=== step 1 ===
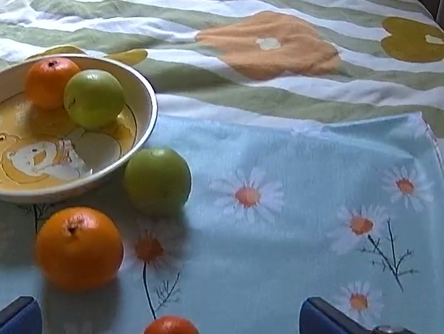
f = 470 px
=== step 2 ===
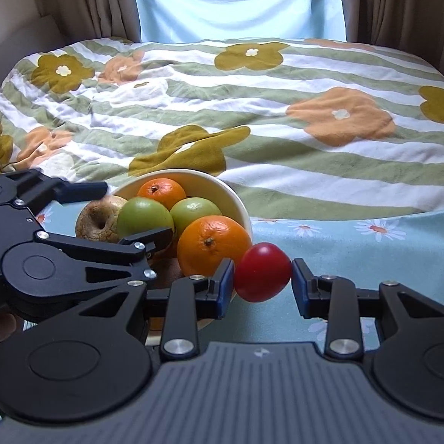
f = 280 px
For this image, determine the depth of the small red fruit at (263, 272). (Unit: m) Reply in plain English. That's 0.133 m.
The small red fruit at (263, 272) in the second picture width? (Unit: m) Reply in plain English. The small red fruit at (263, 272) in the second picture: about 0.032 m.
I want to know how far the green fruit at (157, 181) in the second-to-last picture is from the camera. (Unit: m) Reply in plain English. I'd estimate 0.344 m.
